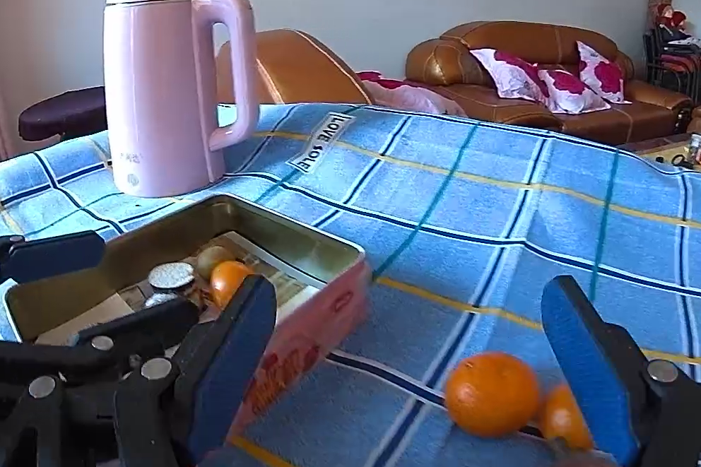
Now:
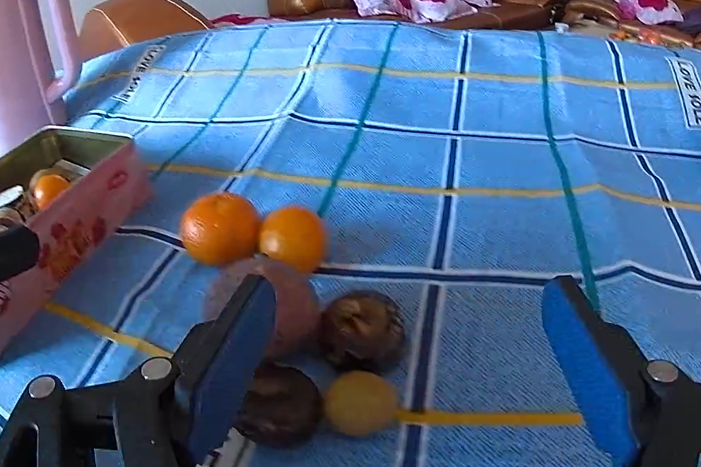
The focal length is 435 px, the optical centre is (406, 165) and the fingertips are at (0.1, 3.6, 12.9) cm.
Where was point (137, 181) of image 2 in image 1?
[359, 301]
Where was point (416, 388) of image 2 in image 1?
out of view
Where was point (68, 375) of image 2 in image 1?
out of view
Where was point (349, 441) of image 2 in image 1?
out of view
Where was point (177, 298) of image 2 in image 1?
out of view
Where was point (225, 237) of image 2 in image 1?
[505, 408]
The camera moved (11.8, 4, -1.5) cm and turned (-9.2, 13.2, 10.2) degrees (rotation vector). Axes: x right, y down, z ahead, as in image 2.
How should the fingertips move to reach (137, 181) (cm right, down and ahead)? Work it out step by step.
Match in image 1: (359, 301)
Lens distortion: too large to triangulate
Depth ~ 27.0 cm
Right of the camera ~ -19.3 cm
Down from the camera ~ 1.2 cm
Offset = (right, down, depth) - fingertips = (-19.3, 1.2, 27.0) - (0.1, 3.6, 12.9) = (-19.4, -2.4, 14.1) cm
Between the fingers? no
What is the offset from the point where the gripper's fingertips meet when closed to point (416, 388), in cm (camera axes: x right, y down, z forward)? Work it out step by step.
Match in image 1: out of view, so can't triangulate
Depth ~ 16.2 cm
Right of the camera ~ 0.4 cm
Down from the camera ~ 9.2 cm
Offset = (right, down, depth) - fingertips = (0.4, 9.2, 16.2) - (0.1, 3.6, 12.9) = (0.3, 5.6, 3.3) cm
Between the fingers? no
